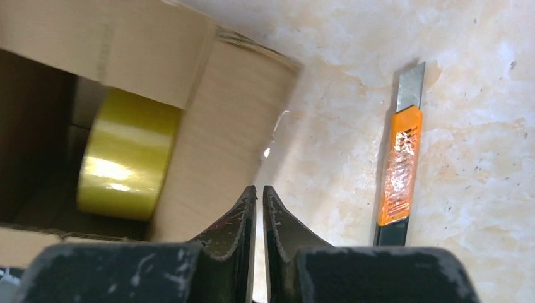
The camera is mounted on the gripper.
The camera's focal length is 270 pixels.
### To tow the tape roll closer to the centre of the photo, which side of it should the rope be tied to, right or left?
right

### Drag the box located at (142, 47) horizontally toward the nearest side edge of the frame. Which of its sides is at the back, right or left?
right

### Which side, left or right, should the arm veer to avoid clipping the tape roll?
right

